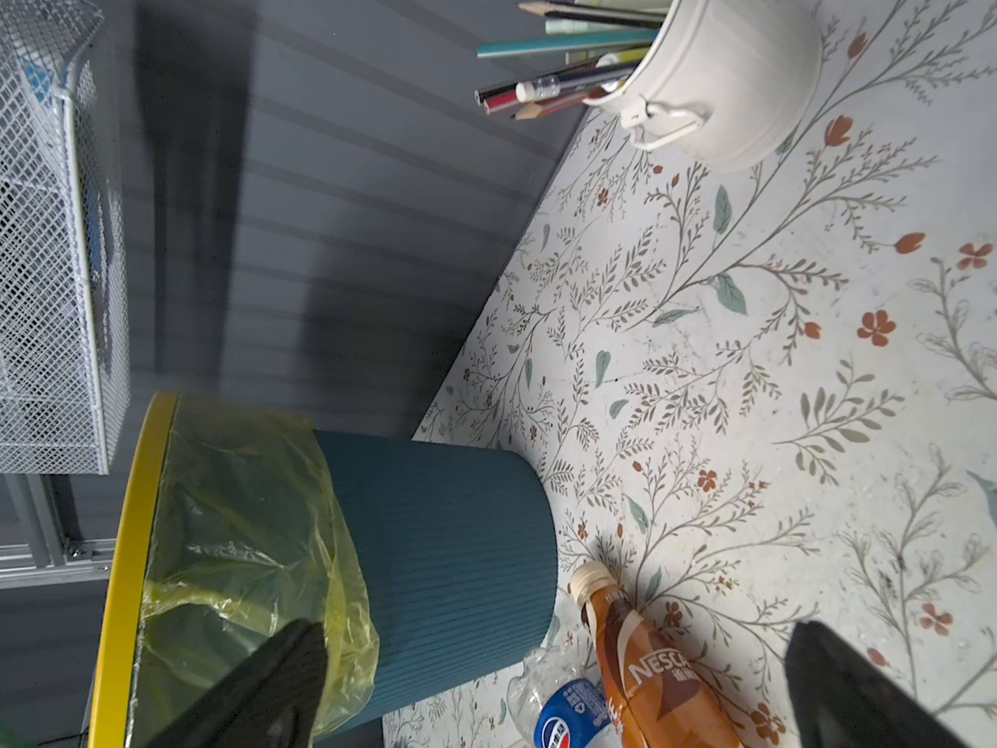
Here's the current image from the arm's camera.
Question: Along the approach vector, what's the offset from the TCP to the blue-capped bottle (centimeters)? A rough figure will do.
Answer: 14 centimeters

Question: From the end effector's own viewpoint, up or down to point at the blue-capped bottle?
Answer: down

